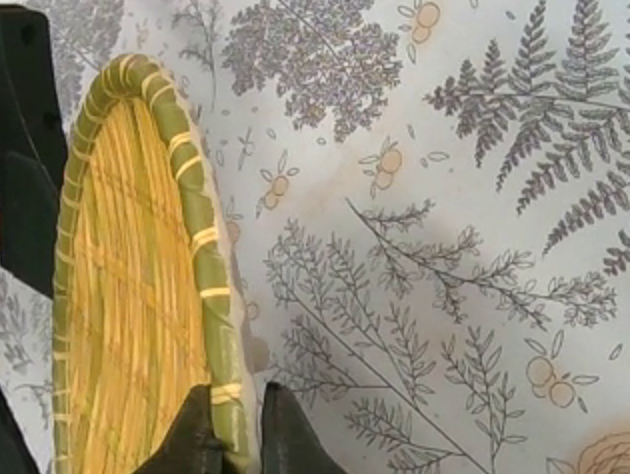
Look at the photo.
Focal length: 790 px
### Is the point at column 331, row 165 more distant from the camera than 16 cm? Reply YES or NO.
YES

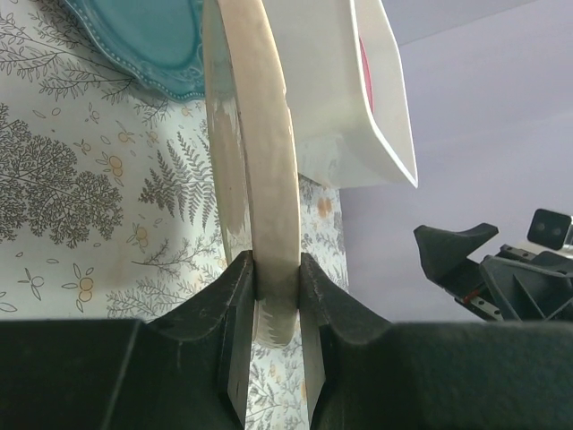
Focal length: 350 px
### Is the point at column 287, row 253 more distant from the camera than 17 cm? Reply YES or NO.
NO

